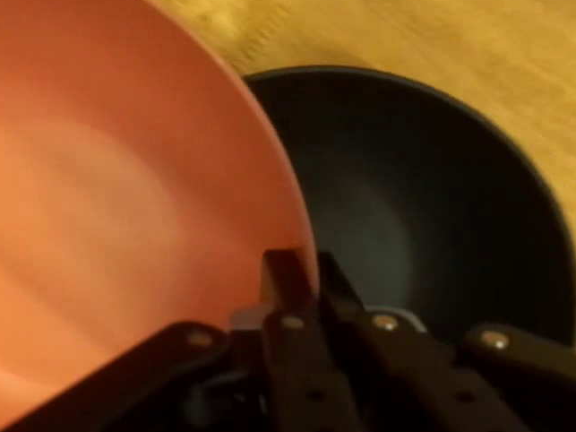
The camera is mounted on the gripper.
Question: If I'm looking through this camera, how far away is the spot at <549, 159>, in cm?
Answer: 28.3 cm

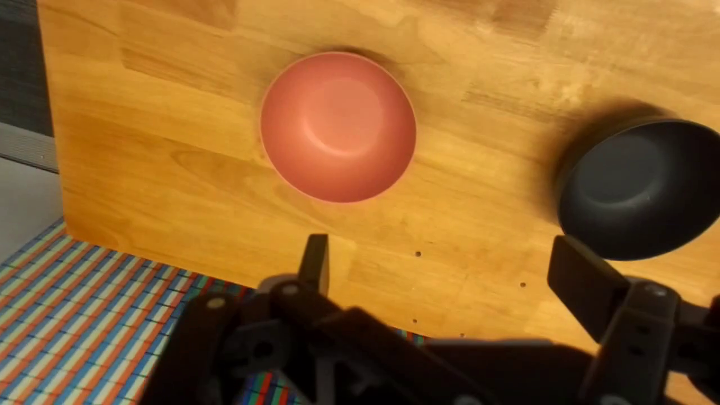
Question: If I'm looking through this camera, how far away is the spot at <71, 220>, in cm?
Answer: 62.6 cm

